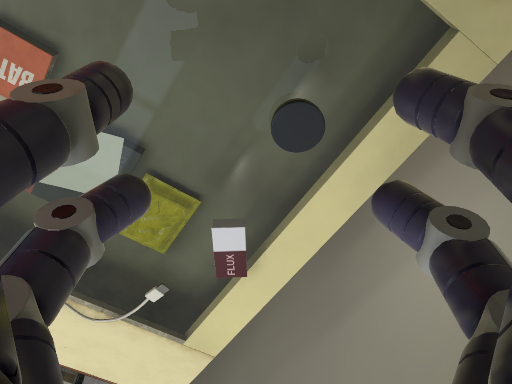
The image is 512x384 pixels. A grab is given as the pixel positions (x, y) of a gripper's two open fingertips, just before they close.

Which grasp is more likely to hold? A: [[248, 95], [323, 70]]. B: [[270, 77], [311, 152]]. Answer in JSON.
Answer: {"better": "B", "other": "slips"}

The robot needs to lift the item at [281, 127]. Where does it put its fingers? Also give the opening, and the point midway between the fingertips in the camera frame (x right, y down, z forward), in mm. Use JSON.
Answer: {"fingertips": [[259, 127], [331, 103]], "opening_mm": 71, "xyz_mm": [37, -73, 385]}

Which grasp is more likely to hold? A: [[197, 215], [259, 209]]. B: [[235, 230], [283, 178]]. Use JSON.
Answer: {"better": "A", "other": "finger_hits_object"}

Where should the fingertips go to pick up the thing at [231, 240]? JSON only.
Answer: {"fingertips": [[206, 236], [256, 235]]}

